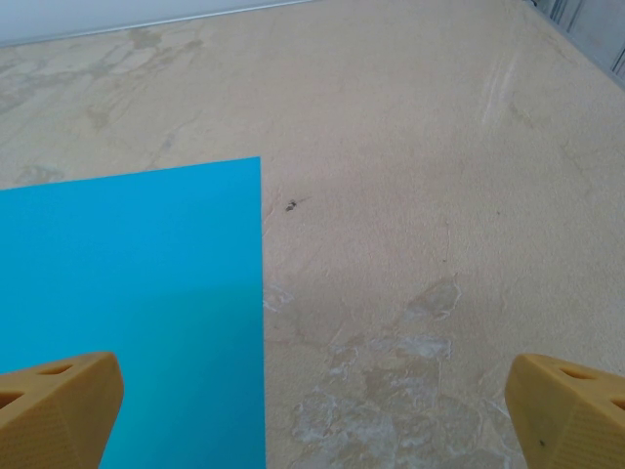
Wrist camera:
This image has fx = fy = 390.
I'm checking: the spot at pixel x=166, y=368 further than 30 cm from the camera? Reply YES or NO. NO
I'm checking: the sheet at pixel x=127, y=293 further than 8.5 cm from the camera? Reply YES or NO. YES
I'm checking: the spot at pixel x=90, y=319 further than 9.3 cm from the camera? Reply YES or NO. YES
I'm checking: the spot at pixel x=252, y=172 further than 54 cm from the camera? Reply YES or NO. NO
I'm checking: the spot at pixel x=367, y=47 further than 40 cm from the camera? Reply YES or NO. NO
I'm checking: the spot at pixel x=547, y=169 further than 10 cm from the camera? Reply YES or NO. YES
